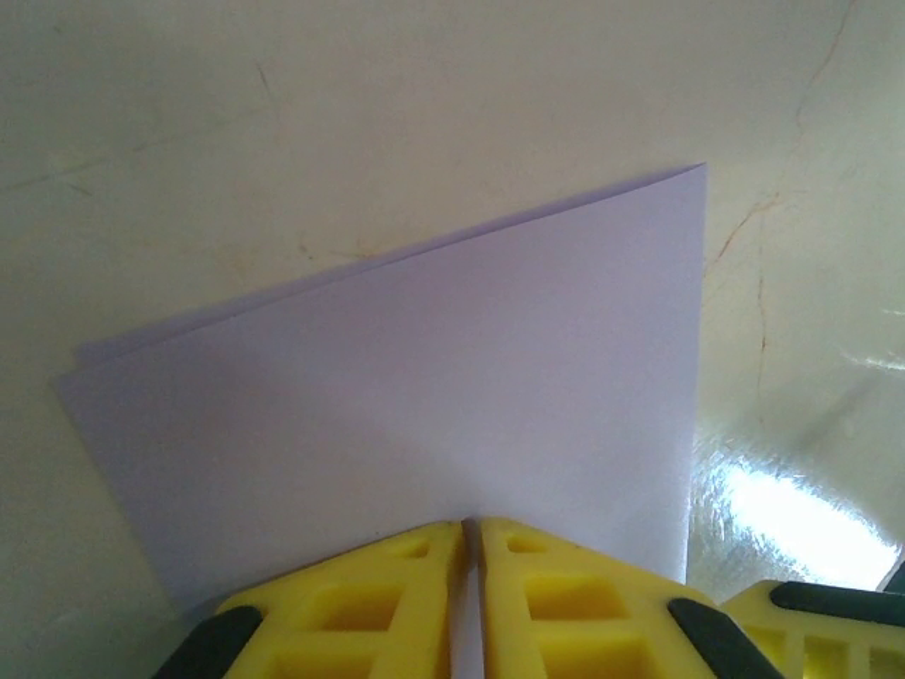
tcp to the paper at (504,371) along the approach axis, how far 0.8 centimetres
